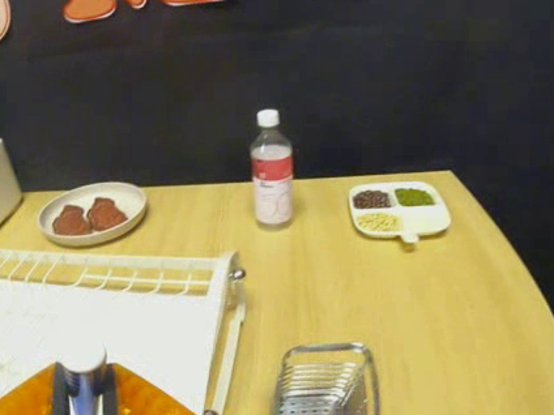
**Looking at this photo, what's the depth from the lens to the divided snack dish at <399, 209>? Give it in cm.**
66cm

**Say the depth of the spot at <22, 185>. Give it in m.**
0.90m

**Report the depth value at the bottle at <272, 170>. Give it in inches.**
23in

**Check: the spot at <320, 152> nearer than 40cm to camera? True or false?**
false

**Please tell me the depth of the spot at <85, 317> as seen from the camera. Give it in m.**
0.44m

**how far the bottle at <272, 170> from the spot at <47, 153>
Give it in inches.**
22in

